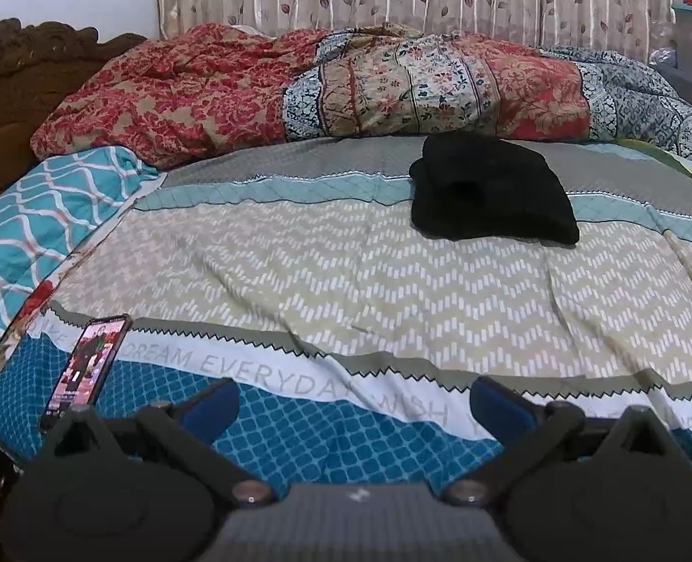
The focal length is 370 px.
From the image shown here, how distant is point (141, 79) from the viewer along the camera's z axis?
785mm

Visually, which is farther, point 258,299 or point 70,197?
point 70,197

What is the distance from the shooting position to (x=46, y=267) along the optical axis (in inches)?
17.73

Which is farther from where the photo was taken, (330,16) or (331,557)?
(330,16)

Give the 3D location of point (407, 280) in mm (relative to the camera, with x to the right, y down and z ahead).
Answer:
(60, -1, 358)

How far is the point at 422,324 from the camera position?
0.306 m

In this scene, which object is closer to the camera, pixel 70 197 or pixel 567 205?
pixel 567 205

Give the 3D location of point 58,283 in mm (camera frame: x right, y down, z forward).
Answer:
(-424, -2, 420)

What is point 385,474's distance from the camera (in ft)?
0.673

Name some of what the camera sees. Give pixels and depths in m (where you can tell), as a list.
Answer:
- teal patterned pillow [30,233]
- phone [87,366]: 0.302 m

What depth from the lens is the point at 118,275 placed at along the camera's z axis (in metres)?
0.429

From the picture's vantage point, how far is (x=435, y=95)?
0.623 m

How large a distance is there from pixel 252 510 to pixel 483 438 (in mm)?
219

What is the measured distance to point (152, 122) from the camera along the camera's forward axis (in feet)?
2.299

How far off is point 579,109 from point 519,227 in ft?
1.463

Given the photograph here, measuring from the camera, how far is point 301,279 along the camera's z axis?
0.361 meters

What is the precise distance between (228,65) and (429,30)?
2.303ft

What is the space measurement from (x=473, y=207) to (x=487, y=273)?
8.3 cm
